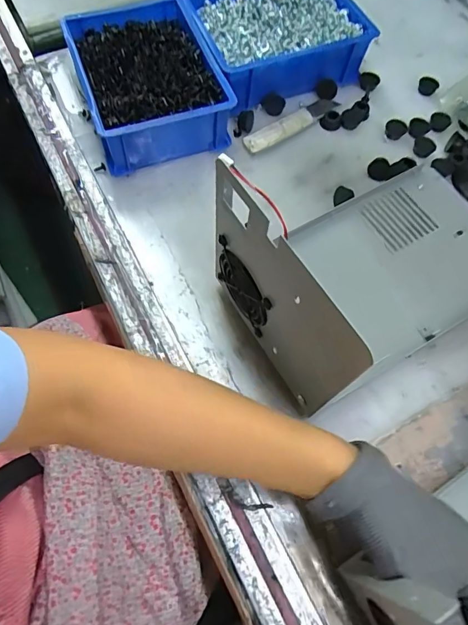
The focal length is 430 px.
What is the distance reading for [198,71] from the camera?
46.0cm

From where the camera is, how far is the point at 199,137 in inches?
18.22

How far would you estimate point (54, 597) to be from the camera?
348 millimetres

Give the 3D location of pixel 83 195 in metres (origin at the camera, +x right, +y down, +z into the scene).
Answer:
(-0.162, -0.126, 0.456)

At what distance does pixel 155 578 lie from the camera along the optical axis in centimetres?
39.4

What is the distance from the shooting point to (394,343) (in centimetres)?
40.6

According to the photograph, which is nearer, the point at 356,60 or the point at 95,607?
the point at 95,607

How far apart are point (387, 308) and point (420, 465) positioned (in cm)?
13.8

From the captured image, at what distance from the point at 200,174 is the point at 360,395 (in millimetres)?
292

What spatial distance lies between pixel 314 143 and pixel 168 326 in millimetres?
279

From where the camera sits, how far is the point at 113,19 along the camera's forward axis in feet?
1.59

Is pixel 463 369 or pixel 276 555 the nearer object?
pixel 276 555

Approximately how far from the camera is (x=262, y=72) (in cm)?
47.9

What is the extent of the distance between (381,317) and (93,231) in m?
0.29

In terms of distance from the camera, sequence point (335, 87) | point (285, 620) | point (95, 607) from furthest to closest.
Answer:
point (335, 87)
point (95, 607)
point (285, 620)

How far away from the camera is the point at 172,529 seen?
1.360 feet

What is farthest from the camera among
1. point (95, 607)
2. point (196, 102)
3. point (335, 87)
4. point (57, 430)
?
point (335, 87)

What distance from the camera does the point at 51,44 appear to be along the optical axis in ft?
1.81

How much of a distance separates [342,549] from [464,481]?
0.362 ft

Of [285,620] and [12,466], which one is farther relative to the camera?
[12,466]

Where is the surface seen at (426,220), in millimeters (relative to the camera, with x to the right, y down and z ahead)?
(197, -94, 446)

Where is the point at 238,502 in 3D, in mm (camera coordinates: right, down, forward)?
(4, 150, 348)

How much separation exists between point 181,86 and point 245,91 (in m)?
0.09
